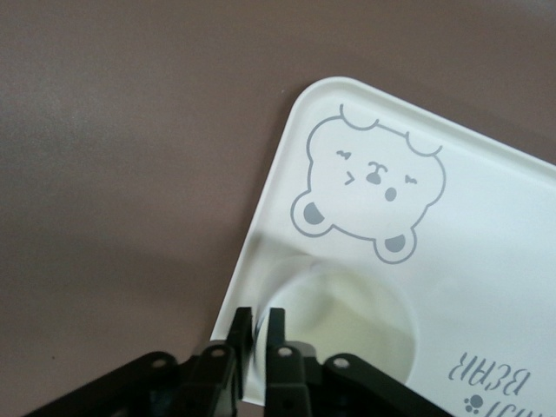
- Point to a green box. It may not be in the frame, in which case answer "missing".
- missing
- Locate the tray with one point. It may not be in the frame, in which case answer "missing".
- (486, 252)
- If I'm looking through this camera, how far away is the cup at (347, 317)? I need it in mm. It may not be in the frame, in which case answer "missing".
- Maybe 220 mm.
- Compute the depth of the point at (410, 66) in camera coordinates. I need it in mm.
- It's roughly 228 mm from the lens.
- Compute the depth of the point at (89, 298) in camera coordinates. I need it in mm.
- Around 216 mm.
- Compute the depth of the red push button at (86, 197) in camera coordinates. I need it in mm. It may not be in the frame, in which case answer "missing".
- missing
